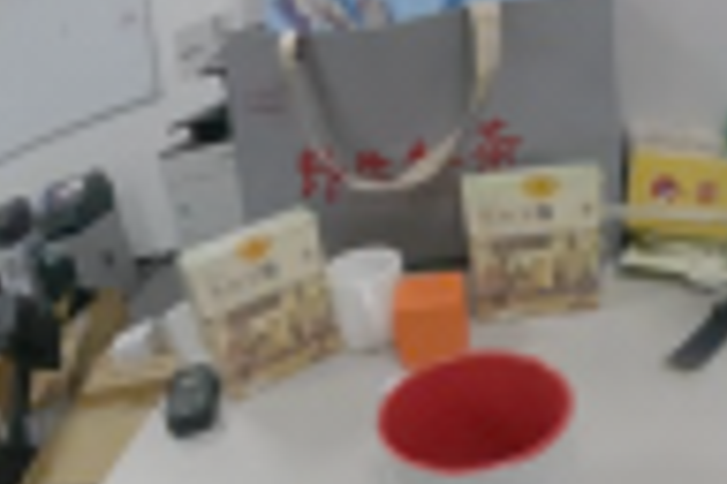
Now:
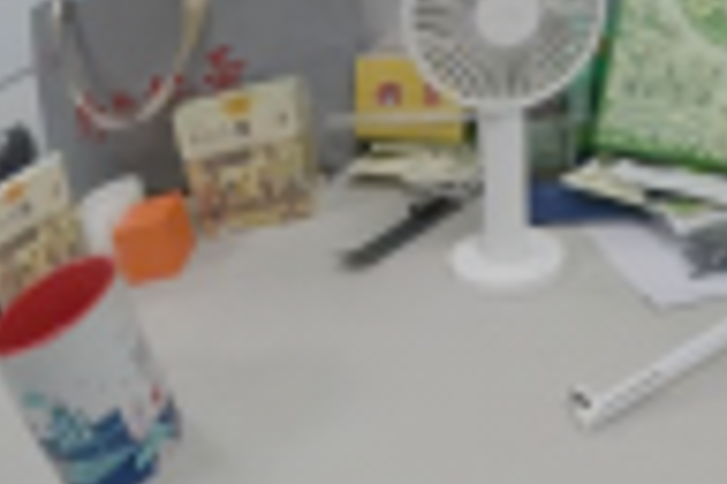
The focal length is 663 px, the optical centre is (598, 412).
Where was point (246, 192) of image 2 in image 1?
[536, 279]
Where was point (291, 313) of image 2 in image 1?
[642, 415]
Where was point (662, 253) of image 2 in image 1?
out of view
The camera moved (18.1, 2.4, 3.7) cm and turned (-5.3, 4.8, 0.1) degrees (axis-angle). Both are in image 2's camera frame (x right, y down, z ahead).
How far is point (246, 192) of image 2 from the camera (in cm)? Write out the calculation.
Match in image 1: (536, 279)
Lens distortion: too large to triangulate
Depth ≈ 43.2 cm
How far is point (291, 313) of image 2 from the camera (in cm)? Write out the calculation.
Match in image 1: (642, 415)
Lens distortion: too large to triangulate
Depth ≈ 37.2 cm
